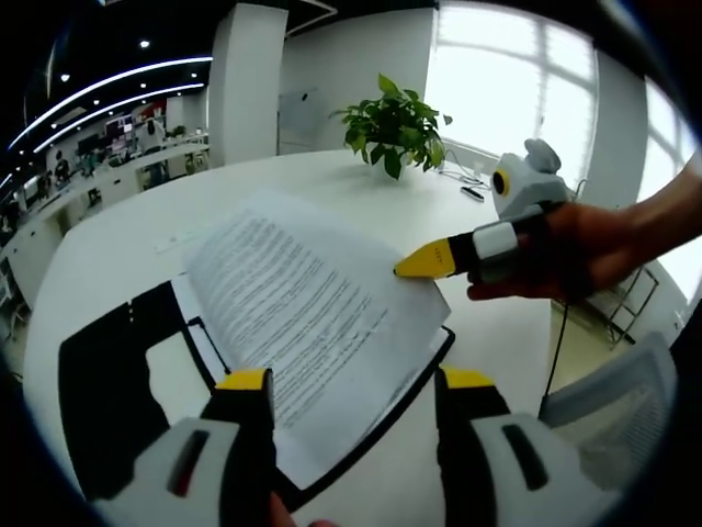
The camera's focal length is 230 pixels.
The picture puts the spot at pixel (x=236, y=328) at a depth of 20 cm.
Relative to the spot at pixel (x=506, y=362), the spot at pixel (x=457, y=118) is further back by 156 cm.
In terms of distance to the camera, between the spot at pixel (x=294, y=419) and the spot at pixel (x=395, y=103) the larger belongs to the spot at pixel (x=395, y=103).
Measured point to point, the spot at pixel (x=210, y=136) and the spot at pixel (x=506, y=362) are 329 cm apart.
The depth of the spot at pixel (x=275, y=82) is 206 cm.
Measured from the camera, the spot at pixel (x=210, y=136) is 218 cm away.
